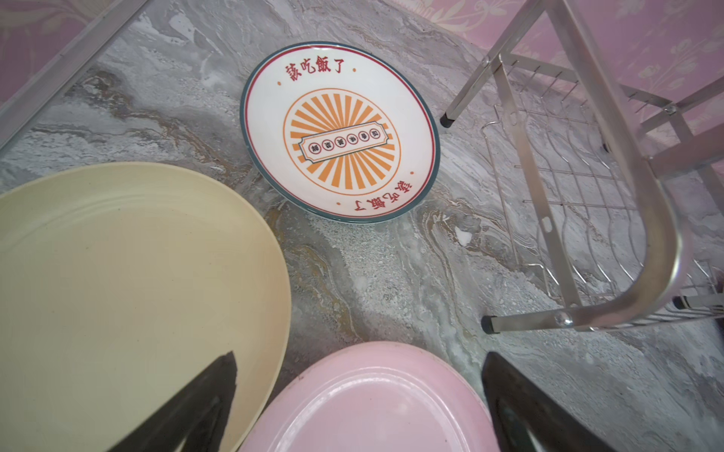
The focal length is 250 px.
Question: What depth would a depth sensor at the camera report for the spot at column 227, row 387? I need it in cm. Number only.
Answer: 8.8

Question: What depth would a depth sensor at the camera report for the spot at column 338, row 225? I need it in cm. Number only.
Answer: 23.7

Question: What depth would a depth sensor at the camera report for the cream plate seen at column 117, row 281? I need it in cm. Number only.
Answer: 16.7

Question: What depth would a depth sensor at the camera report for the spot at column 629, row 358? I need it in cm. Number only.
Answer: 28.2

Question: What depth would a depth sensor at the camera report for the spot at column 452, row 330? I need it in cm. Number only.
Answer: 23.4

